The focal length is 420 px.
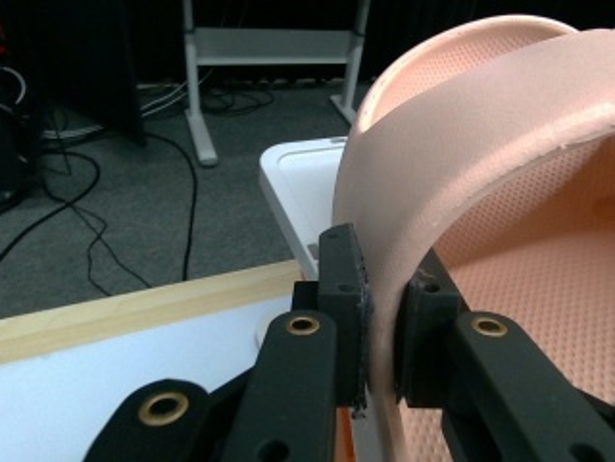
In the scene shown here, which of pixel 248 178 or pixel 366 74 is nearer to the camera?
pixel 248 178

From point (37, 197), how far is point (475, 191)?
5.471 ft

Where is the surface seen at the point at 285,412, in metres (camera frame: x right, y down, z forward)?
(-0.003, 0.022, 0.051)

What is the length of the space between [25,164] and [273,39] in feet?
3.533

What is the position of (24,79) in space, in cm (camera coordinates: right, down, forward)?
(-97.2, -51.9, 148.5)

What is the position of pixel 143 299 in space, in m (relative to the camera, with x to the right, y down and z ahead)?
(-0.148, 0.062, 0.386)

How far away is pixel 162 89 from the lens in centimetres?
204.8

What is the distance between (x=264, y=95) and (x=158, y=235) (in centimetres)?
111.6

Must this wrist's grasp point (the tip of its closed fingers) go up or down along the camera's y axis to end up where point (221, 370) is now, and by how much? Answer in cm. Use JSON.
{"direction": "down", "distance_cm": 9.9}

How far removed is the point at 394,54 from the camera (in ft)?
7.677

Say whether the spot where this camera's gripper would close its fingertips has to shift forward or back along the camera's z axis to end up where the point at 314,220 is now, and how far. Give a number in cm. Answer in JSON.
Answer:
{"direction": "forward", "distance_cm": 8.4}

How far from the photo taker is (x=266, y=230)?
145.1 centimetres

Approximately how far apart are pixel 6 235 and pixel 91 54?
0.627 metres

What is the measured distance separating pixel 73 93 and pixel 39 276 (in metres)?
0.725

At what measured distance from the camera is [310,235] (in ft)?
0.620

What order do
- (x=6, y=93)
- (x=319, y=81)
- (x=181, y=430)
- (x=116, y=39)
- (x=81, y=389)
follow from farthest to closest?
1. (x=319, y=81)
2. (x=6, y=93)
3. (x=116, y=39)
4. (x=81, y=389)
5. (x=181, y=430)

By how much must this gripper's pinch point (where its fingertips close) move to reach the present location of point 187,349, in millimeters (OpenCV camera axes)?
(-110, 85, 221)

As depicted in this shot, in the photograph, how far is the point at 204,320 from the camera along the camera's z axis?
13.94 inches

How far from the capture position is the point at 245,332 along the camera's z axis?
0.349 meters

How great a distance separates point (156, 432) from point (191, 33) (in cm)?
183.8

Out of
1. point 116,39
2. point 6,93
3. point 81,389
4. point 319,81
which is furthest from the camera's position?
point 319,81

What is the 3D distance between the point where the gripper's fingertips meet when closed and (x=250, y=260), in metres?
1.250

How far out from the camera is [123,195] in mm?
1504

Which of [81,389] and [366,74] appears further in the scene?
[366,74]

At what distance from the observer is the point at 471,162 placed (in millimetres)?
70

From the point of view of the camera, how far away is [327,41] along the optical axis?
6.272ft

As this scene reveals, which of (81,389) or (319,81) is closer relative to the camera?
(81,389)
